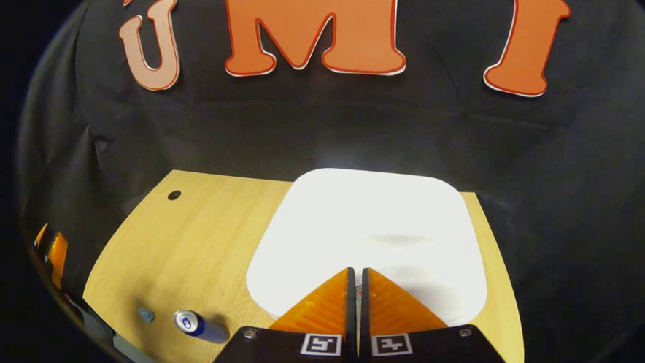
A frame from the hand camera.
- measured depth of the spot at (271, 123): 19.8 in.
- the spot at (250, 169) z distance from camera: 25.9 in.
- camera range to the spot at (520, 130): 14.3 in.
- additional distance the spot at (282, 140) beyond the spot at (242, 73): 5.4 in.
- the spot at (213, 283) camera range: 16.5 in.
